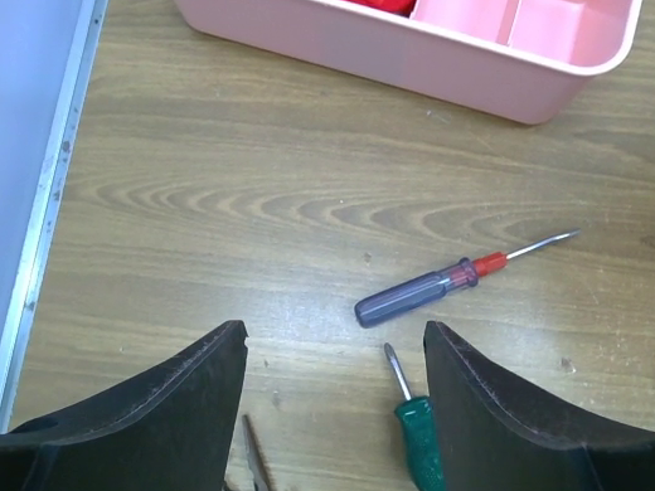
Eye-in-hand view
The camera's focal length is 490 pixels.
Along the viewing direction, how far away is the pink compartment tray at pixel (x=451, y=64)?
304 millimeters.
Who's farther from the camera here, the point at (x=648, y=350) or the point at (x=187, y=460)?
The point at (x=648, y=350).
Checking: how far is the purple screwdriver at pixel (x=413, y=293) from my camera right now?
312 millimeters.
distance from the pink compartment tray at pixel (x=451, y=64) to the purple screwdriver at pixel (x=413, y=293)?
144 millimeters.
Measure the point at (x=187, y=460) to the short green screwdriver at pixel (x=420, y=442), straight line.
214 millimeters.
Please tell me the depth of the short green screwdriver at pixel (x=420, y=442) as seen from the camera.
283 millimeters.
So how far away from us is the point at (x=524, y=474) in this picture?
60 millimeters.
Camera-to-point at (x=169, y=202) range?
354 millimeters.
